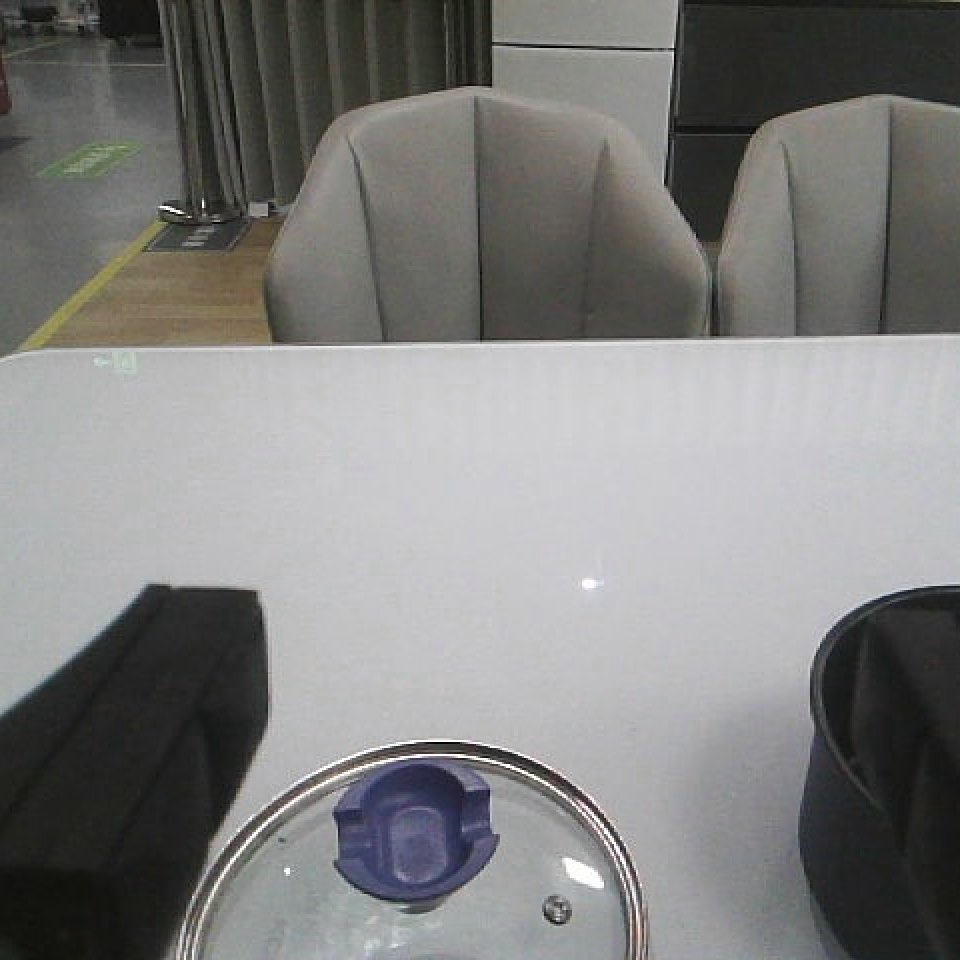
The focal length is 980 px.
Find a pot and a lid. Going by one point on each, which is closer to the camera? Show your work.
Pot: pixel (833, 819), depth ≈ 35.1 cm
Lid: pixel (535, 883), depth ≈ 39.4 cm
Depths: 35.1 < 39.4
Closer: pot
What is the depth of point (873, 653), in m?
0.10
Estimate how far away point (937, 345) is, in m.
0.92
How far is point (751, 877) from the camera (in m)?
0.40
